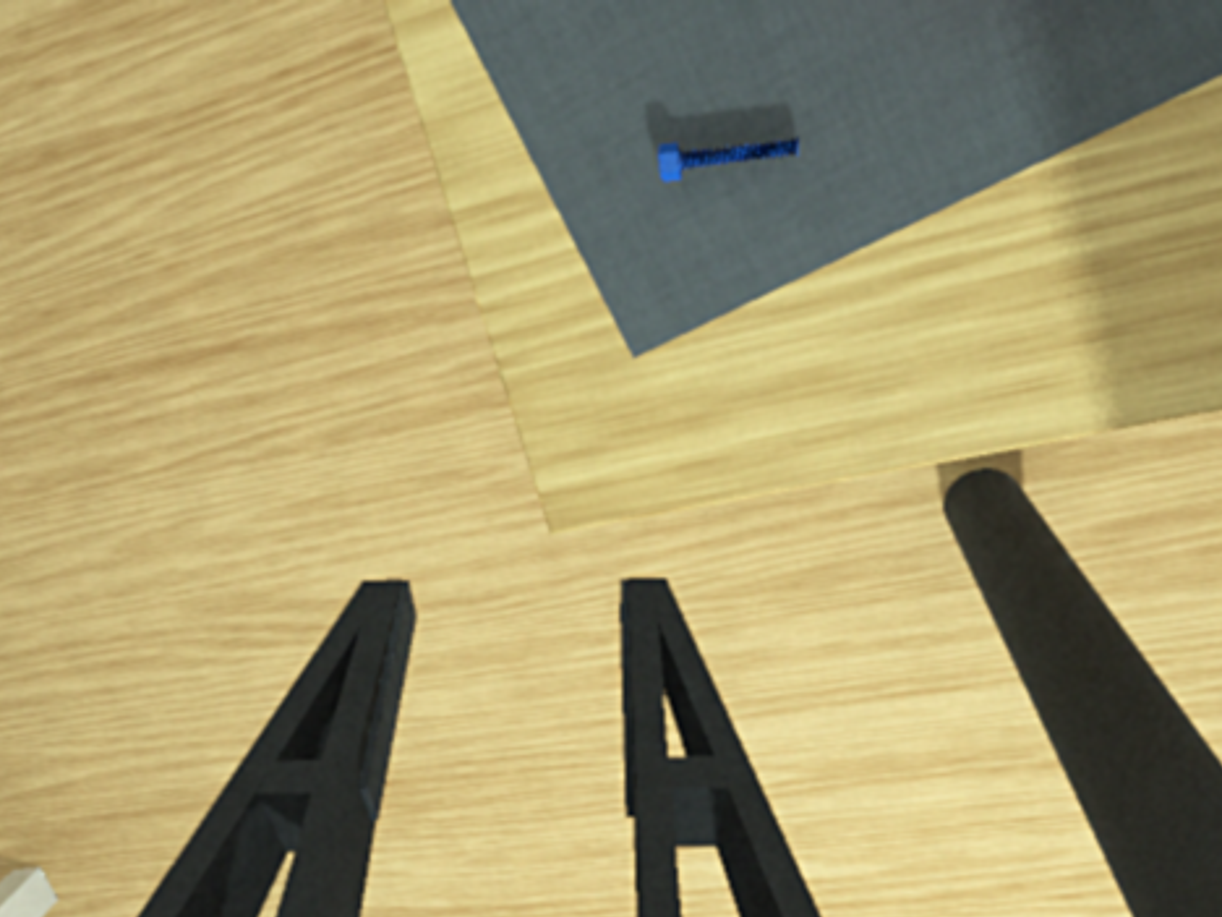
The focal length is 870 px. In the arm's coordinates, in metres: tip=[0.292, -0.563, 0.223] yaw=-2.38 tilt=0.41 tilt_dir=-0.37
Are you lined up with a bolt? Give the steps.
Bolt: pixel (721, 155)
Going straight down, the gripper lands at: (695, 270)
Error right in the picture ~ 0.010 m
Error up in the picture ~ 0.047 m
Picture right, in the arm's axes = (cos(yaw), sin(yaw)) = (cos(-2.38), sin(-2.38)) = (-0.724, -0.690)
Picture up, in the arm's axes = (-sin(yaw), cos(yaw)) = (0.690, -0.724)
Move = error right * picture right + error up * picture up = 0.010 * (-0.724, -0.690) + 0.047 * (0.690, -0.724) = (0.025, -0.041) m
Target = tip + move = (0.292, -0.563) + (0.025, -0.041) = (0.317, -0.604) m
Distance to move = sqrt(0.025**2 + (-0.041)**2) = 0.048 m
Lined up (within 0.02 m)? 0.048 >= 0.02, so no
